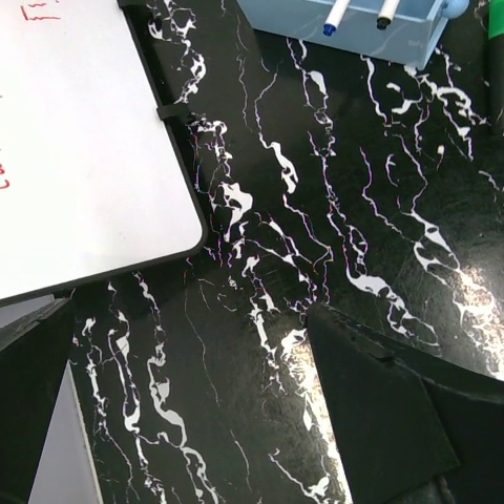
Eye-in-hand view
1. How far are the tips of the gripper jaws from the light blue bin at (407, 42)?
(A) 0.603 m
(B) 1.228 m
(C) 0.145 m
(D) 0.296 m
D
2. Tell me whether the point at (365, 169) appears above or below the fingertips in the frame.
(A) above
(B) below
A
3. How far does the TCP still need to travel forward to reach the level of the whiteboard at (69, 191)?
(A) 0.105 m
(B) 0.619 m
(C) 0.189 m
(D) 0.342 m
C
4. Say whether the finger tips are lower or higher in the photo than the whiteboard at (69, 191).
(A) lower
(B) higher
A
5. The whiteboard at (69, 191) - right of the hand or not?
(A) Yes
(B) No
B
